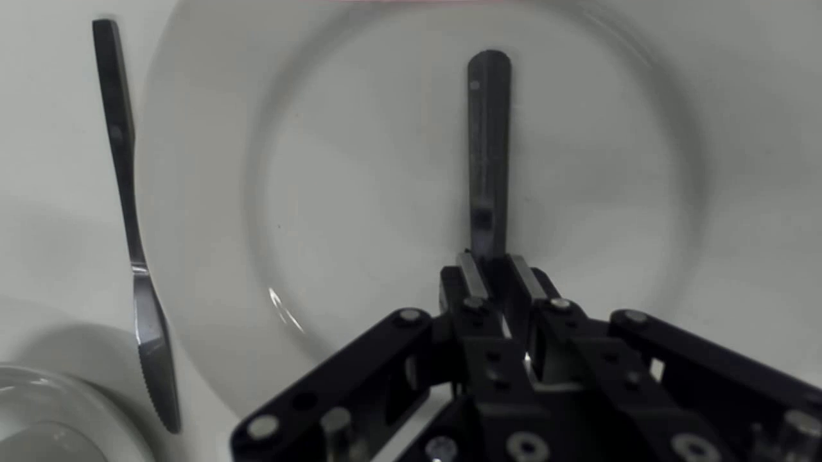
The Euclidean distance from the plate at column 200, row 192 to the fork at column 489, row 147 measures 12.5 centimetres.
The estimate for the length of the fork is 7.8 centimetres.
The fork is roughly 1.5 centimetres across.
